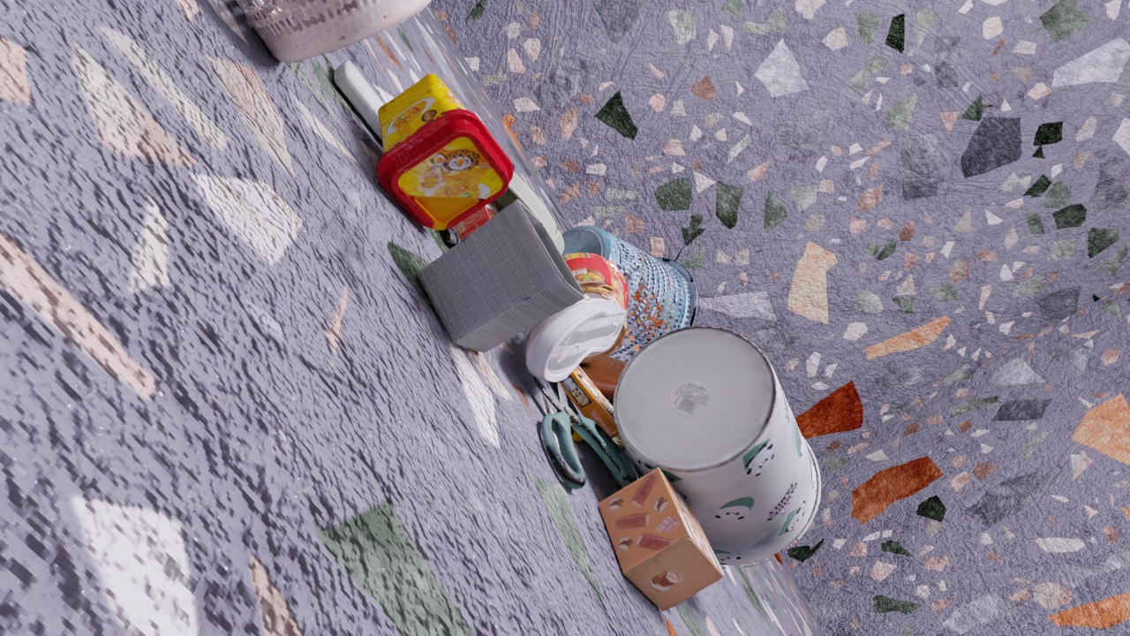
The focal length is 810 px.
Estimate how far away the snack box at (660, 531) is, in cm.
83.8
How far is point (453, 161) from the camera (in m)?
0.77
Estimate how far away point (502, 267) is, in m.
0.69
